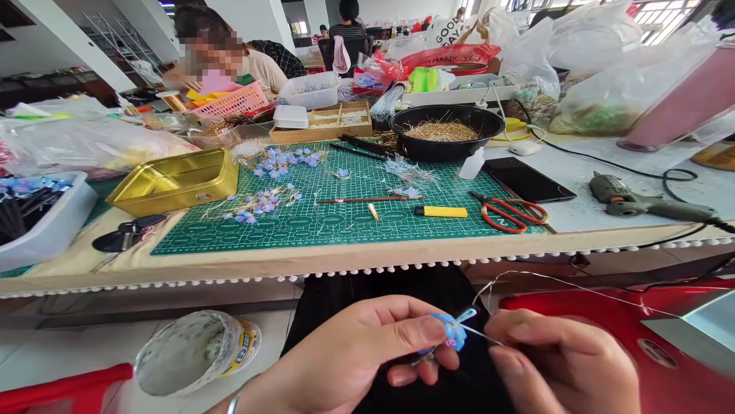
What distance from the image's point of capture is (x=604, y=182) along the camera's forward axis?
34.2 cm

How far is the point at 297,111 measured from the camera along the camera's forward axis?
613 mm

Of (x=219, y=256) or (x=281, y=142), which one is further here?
(x=281, y=142)

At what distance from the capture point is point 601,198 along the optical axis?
33.3cm

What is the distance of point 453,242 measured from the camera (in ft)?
0.960

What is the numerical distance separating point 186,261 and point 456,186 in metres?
0.486

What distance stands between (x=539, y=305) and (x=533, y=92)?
0.985 metres

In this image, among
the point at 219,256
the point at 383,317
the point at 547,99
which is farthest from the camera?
the point at 547,99

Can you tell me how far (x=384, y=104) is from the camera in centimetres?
51.9

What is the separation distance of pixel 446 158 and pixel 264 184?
41.5 centimetres

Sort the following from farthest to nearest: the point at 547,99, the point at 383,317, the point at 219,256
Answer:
the point at 547,99 → the point at 219,256 → the point at 383,317

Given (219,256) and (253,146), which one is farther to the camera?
(253,146)

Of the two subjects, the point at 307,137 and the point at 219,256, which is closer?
the point at 219,256

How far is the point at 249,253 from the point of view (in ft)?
0.944

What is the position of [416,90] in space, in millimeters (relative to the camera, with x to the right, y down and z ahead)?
(136, -430, 581)

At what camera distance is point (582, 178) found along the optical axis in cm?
39.0

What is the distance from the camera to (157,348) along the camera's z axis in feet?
2.098

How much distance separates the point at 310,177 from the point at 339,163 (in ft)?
0.281

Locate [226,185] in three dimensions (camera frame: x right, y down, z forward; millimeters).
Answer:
(-287, -57, 398)

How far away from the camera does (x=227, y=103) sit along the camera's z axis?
58.9 cm

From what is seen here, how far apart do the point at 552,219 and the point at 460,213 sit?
0.426 feet

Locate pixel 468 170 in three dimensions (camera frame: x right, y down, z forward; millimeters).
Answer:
(193, -91, 399)

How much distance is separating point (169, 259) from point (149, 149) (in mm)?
416
